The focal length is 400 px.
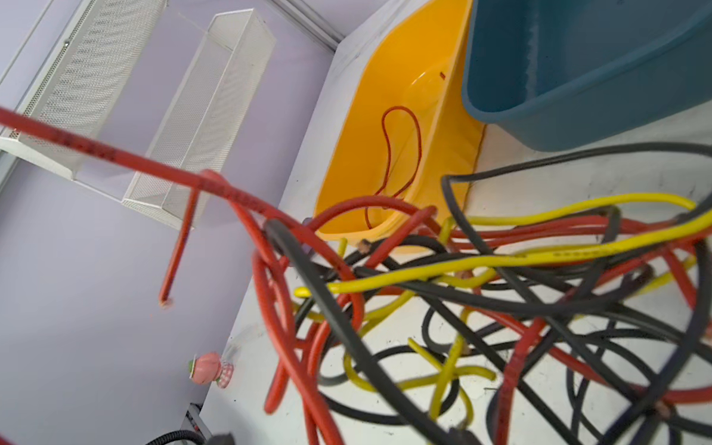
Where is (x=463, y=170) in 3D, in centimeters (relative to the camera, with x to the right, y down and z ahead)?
(8.8, -4.1, 33.8)

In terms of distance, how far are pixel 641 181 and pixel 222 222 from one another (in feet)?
2.055

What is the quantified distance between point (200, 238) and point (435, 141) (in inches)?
20.31

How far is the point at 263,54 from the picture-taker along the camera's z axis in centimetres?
63.5

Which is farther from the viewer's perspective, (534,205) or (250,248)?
(250,248)

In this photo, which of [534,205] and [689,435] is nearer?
[689,435]

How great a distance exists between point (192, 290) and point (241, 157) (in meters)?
0.241

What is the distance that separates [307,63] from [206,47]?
8.59 inches

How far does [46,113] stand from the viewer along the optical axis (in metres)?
0.457

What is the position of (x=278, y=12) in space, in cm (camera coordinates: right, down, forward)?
(-15.8, -39.7, 80.3)

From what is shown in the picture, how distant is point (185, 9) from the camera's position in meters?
0.705

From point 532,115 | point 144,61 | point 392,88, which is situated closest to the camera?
point 532,115

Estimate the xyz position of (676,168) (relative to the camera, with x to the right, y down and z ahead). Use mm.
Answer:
(174, -28, 229)

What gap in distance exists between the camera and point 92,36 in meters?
0.486

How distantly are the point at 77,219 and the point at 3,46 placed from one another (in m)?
0.248

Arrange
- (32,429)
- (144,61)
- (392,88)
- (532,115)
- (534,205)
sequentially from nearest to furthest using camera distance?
(532,115)
(534,205)
(392,88)
(32,429)
(144,61)

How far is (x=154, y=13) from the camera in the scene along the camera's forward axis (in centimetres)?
55.9

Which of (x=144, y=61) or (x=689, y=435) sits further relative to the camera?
(x=144, y=61)

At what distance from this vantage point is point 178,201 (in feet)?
1.765

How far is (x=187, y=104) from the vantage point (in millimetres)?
665

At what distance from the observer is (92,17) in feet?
1.578

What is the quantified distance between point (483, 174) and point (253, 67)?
434mm

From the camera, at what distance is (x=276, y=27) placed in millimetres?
801
